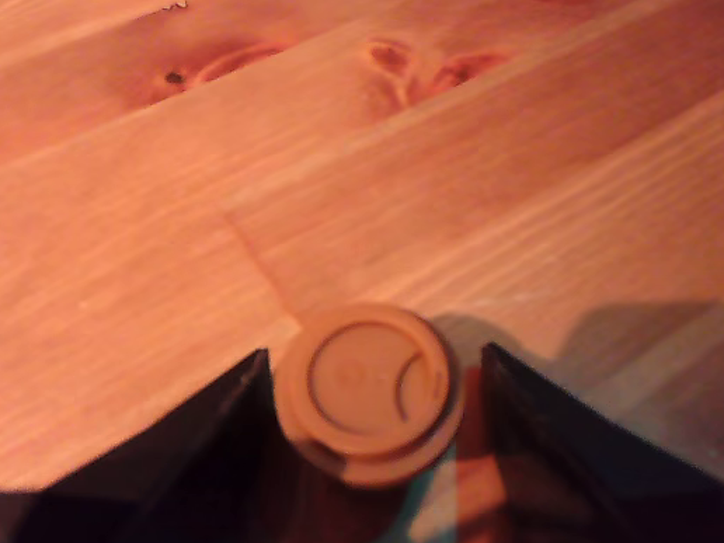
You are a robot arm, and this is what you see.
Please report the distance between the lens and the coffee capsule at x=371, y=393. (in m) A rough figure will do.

Maybe 0.10 m.

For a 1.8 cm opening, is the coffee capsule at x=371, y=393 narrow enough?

nope

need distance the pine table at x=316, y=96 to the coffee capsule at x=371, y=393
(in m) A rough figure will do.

Roughly 0.11 m in a straight line.

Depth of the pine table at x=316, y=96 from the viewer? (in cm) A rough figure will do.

About 19 cm.

